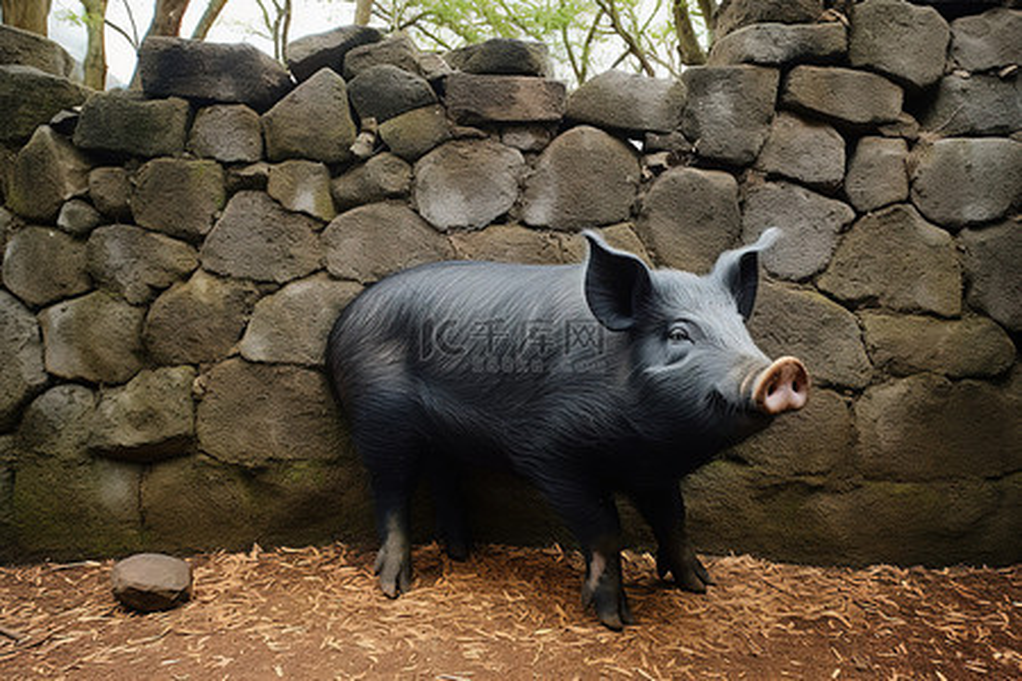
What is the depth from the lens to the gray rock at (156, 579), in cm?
259.4
